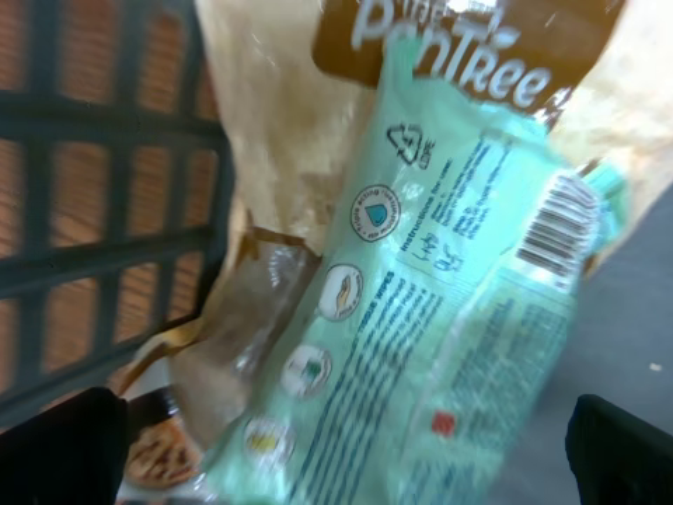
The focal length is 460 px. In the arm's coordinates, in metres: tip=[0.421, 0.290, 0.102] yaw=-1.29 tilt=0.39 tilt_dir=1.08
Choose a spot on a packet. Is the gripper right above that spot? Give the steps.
Packet: at (415, 352)
Spot straight below the gripper: (361, 376)
Gap right in the image ≈ 0.012 m
Gap up in the image ≈ 0.006 m
Image right, in the arm's axes = (cos(yaw), sin(yaw)) = (cos(-1.29), sin(-1.29)) = (0.277, -0.961)
Image up, in the arm's axes = (-sin(yaw), cos(yaw)) = (0.961, 0.277)
Move = gap right × image right + gap up × image up = 0.012 × (0.277, -0.961) + 0.006 × (0.961, 0.277) = (0.009, -0.010) m
Target = tip + move = (0.421, 0.290) + (0.009, -0.010) = (0.430, 0.280) m
Distance to move = √(0.009² + (-0.010)²) = 0.013 m
Lined up (within 0.02 m)? 0.013 < 0.02, so yes
